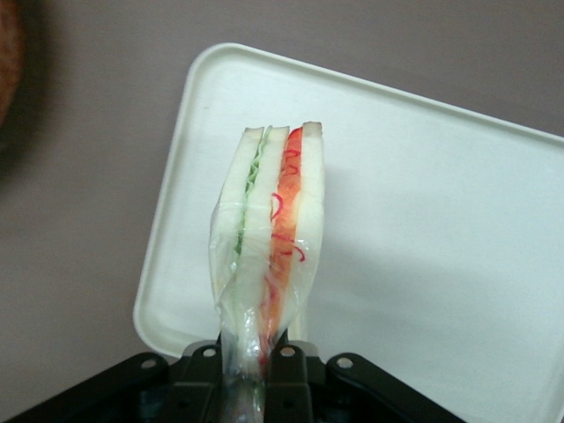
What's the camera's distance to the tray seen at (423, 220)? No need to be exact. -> The tray seen at (423, 220) sits 11 inches from the camera.
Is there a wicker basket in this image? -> no
